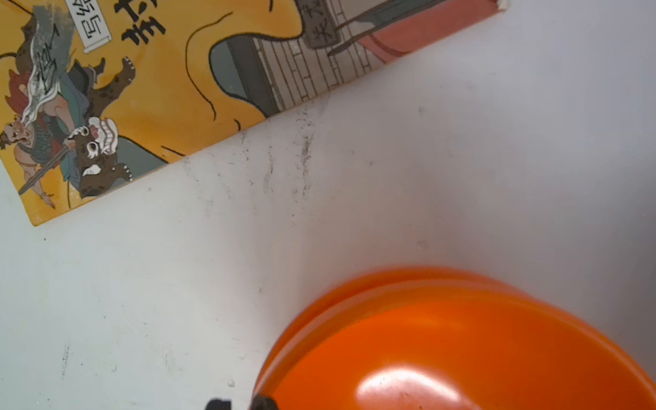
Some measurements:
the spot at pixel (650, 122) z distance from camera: 183mm.
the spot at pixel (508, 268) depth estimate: 186mm.
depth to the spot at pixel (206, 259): 178mm.
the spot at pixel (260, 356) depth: 183mm.
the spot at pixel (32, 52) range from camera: 153mm.
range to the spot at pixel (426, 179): 180mm.
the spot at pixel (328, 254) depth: 181mm.
